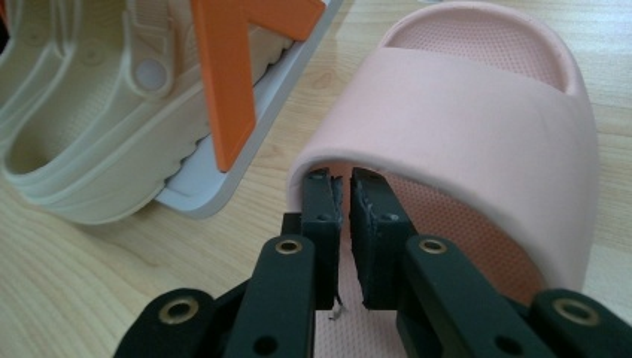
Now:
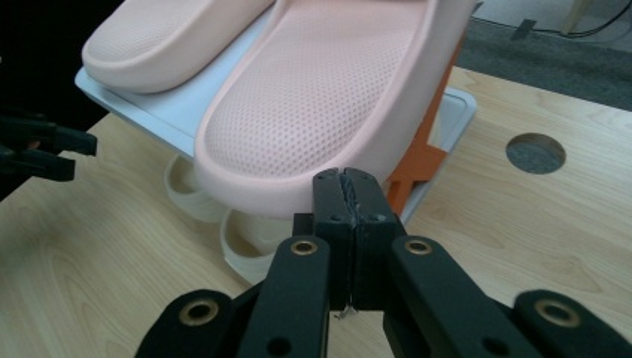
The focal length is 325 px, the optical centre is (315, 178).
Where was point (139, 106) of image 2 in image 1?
out of view
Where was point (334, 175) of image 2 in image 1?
moved
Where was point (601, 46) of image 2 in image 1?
out of view
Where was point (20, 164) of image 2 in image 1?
out of view
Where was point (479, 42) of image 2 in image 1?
out of view
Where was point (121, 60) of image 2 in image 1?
out of view
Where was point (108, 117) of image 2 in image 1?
out of view
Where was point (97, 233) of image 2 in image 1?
out of view
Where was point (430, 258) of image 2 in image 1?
on the gripper
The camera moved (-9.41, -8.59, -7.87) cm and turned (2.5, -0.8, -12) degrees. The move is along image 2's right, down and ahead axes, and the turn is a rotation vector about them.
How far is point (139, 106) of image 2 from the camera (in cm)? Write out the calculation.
Match in image 1: out of view, so can't triangulate
Depth ≈ 21.2 cm
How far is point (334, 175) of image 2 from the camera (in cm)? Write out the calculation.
Match in image 1: it moved, so can't triangulate
Depth ≈ 10.8 cm
